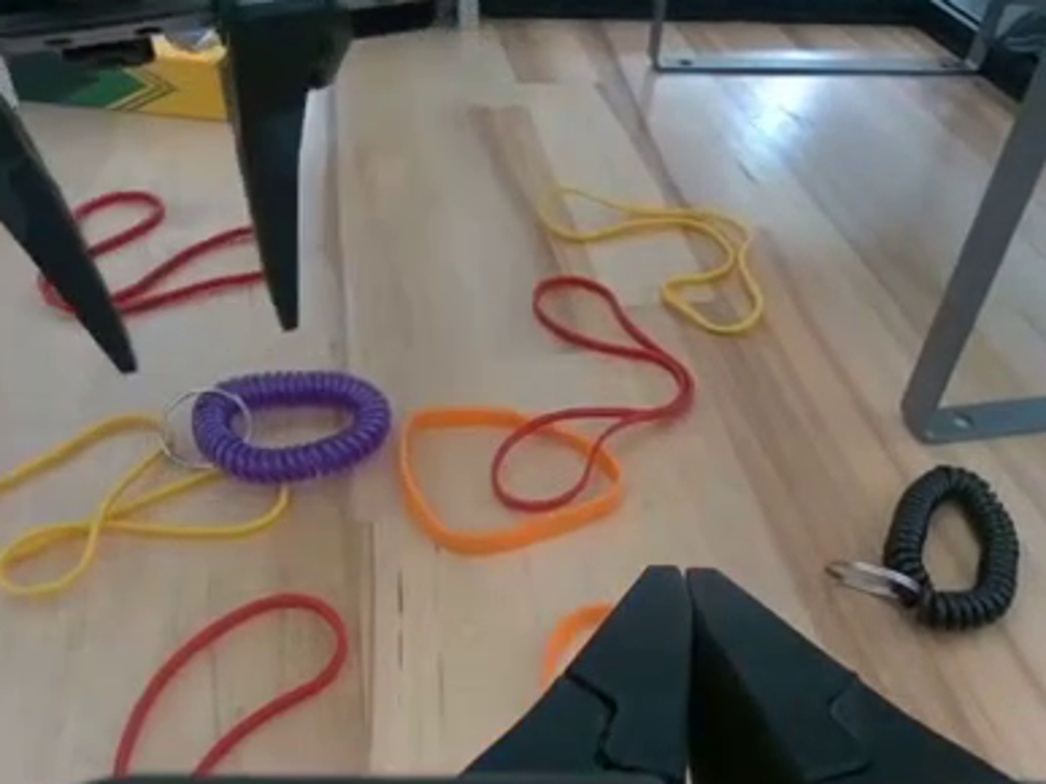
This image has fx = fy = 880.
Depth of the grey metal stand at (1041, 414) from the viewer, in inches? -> About 11.6in.
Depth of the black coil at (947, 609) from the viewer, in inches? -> About 8.7in.
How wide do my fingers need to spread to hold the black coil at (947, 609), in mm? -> Somewhere near 37mm.
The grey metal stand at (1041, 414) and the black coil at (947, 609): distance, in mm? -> Around 110mm, point to point.
